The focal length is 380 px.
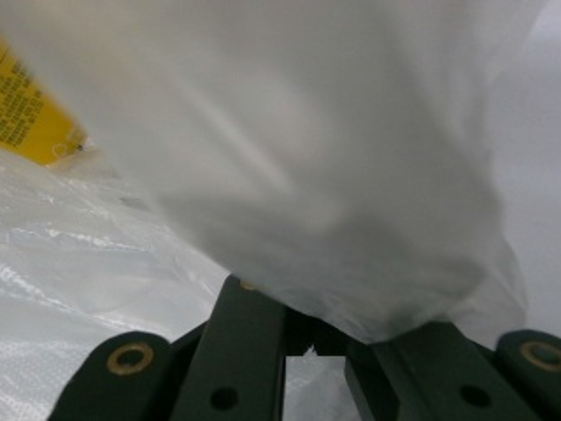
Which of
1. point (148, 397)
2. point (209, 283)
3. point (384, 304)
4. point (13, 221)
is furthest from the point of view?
point (13, 221)

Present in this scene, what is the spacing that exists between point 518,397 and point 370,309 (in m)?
0.026

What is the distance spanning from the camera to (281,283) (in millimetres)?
82

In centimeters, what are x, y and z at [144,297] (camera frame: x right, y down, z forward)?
(-4.7, 3.0, 13.1)

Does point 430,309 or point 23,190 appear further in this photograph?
point 23,190

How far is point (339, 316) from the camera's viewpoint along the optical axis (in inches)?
2.90

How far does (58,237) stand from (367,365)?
0.130 m

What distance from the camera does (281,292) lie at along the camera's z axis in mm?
79

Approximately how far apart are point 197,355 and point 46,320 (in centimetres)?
11.2

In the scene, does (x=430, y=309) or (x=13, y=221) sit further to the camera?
(x=13, y=221)

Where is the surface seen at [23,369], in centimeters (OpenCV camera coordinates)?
(-9.0, 5.6, 13.2)

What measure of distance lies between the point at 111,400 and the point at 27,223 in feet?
0.442

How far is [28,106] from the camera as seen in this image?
0.131m

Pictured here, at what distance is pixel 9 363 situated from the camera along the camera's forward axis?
0.441 feet

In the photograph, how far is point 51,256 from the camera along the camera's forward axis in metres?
0.146

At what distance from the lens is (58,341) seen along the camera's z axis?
0.134 metres

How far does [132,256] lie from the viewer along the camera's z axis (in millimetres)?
137

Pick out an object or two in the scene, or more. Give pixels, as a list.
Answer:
- bag (326, 149)
